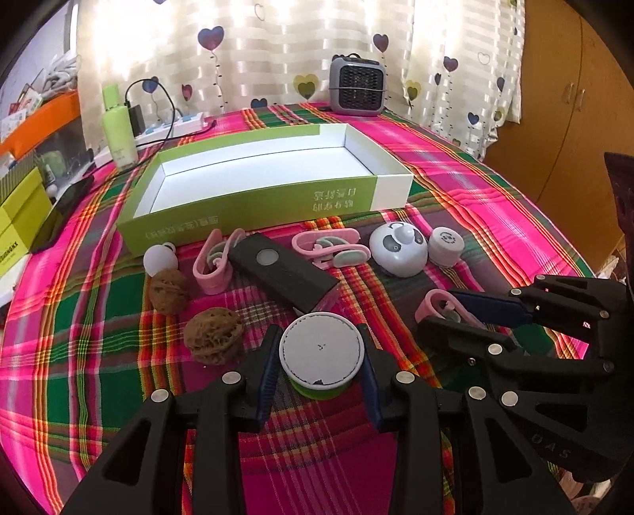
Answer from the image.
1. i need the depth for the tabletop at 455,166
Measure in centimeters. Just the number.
29.2
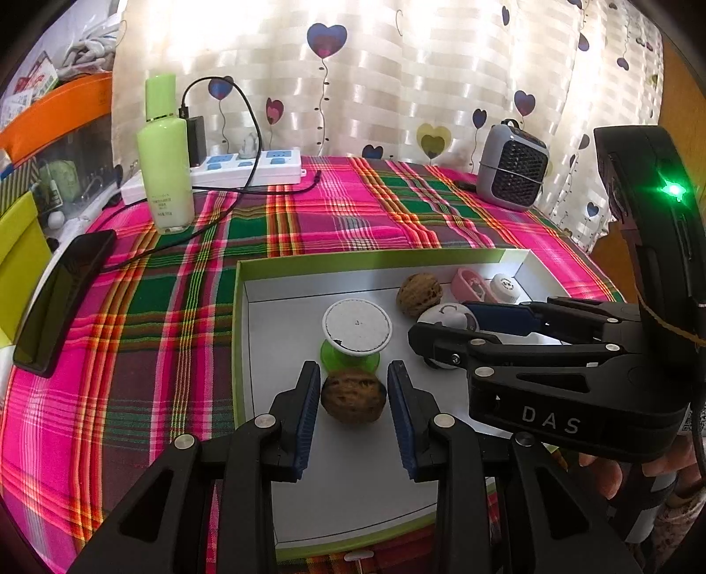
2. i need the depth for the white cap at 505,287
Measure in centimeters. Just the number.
18.8
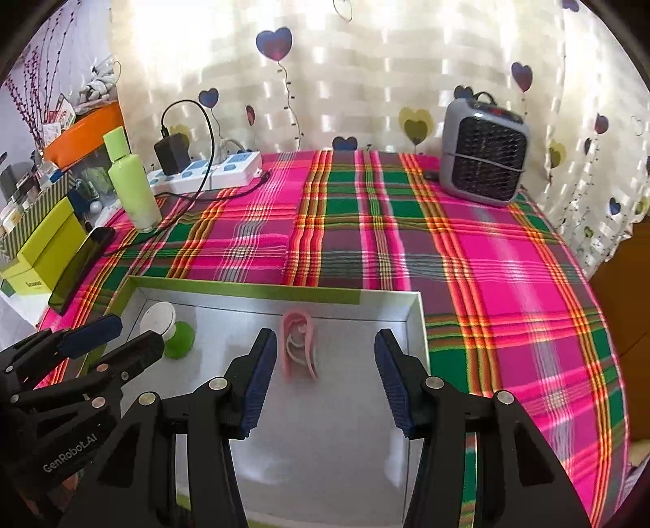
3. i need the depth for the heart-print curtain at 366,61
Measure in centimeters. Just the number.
30.0
